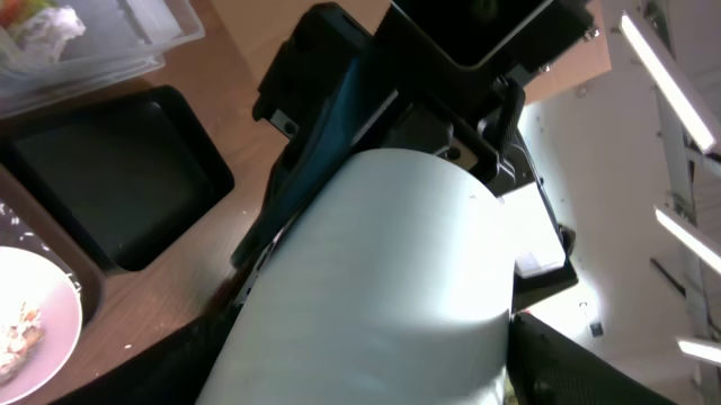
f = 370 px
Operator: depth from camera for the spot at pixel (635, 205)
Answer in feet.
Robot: 11.7 ft.
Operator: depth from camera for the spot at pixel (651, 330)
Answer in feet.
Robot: 12.7 ft.
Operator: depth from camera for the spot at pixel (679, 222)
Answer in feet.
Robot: 11.0 ft.
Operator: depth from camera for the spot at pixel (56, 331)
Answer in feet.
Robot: 1.1 ft.
